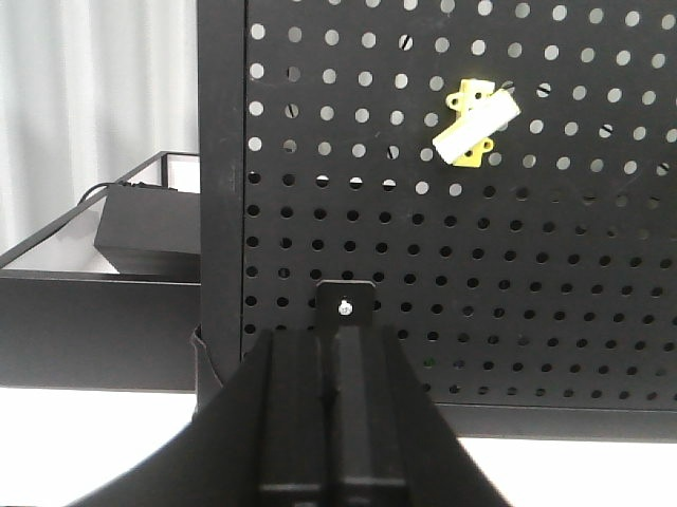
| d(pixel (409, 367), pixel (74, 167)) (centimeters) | 99.4 |
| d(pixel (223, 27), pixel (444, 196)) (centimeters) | 12.3 |
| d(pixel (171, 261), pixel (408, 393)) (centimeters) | 24.4 |
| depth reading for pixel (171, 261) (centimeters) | 30.5 |
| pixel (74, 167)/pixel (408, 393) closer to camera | pixel (408, 393) |
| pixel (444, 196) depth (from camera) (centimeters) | 24.6 |
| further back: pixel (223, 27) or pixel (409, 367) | pixel (223, 27) |
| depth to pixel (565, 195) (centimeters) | 24.6 |
